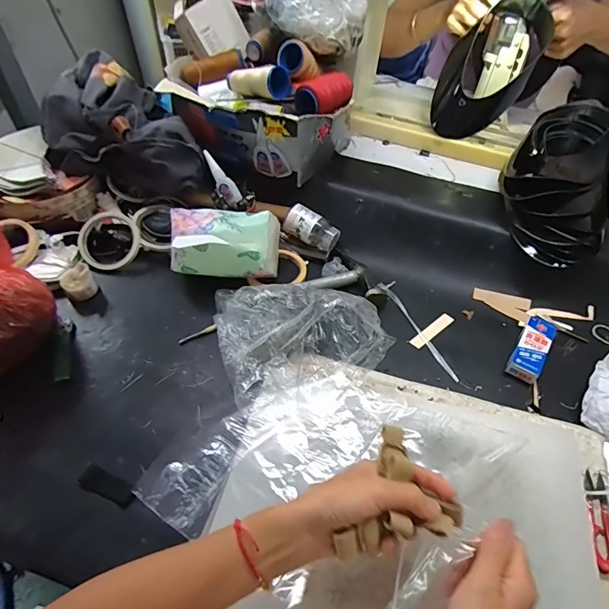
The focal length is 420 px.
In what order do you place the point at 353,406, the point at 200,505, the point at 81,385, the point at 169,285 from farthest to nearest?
the point at 169,285 > the point at 81,385 > the point at 353,406 > the point at 200,505

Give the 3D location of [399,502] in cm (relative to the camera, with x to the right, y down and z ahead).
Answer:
(7.3, 15.1, 30.4)

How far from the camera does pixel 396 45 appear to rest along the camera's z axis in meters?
1.047

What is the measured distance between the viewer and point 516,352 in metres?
0.552

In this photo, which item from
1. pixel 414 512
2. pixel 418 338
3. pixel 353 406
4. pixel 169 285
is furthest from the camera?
pixel 169 285

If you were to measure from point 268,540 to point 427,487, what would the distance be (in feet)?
0.452

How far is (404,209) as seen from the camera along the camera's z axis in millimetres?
686

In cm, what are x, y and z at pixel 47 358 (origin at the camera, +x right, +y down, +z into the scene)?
(-31.4, 6.9, 53.4)

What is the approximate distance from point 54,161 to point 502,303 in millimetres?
773

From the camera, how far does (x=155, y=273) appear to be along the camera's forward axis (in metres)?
0.688

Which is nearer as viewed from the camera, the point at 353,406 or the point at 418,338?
the point at 353,406

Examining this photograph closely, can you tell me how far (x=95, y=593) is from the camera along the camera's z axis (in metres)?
0.286

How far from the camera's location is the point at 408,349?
585mm

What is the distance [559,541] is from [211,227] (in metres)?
0.547

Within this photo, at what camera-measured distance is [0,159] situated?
0.736 metres

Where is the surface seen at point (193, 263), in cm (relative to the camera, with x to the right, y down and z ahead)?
(-15.8, -5.7, 62.1)

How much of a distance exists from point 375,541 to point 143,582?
0.167 m

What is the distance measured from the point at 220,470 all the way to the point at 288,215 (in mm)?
415

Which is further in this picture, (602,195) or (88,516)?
(602,195)

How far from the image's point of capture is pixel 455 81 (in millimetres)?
772

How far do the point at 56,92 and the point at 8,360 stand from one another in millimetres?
504

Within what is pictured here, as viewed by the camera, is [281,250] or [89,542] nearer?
[89,542]

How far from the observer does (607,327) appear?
60.6cm
